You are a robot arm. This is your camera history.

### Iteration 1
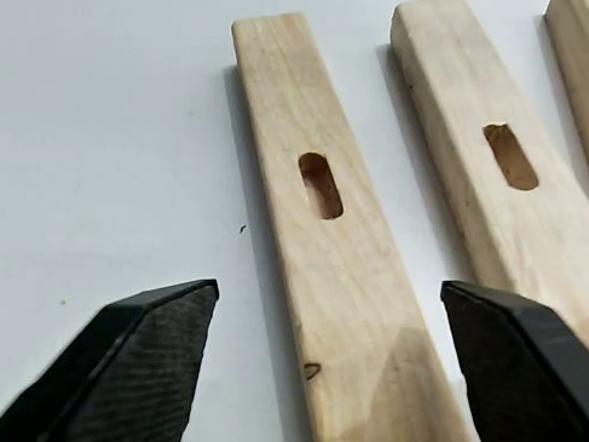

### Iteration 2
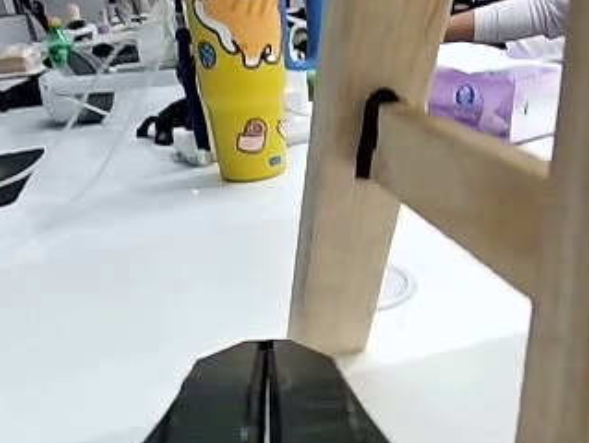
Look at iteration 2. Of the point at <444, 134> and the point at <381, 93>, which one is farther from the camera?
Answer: point at <381, 93>
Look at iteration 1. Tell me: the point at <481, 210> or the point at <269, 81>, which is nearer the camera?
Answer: point at <481, 210>
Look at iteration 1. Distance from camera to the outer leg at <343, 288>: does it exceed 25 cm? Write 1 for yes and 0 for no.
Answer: 0
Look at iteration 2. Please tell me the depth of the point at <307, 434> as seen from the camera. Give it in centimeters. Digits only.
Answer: 7.0
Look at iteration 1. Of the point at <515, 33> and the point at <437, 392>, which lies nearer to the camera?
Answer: point at <437, 392>
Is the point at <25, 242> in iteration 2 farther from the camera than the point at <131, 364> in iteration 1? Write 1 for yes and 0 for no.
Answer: 1
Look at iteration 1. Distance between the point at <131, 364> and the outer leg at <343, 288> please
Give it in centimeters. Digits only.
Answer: 6.2
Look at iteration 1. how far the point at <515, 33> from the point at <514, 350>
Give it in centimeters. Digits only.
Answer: 20.1
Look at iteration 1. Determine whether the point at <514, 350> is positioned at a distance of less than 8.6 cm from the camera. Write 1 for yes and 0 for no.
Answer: 1
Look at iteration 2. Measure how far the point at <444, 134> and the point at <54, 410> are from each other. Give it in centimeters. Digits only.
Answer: 20.1
